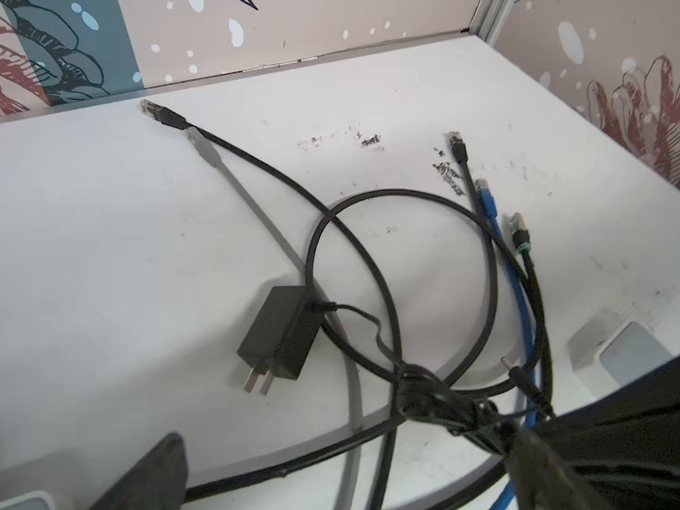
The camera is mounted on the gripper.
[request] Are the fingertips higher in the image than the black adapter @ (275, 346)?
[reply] no
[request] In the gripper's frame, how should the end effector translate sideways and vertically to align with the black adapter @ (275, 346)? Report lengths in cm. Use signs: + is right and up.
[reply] (-3.9, -5.8)
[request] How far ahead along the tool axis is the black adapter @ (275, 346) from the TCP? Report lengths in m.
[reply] 0.102
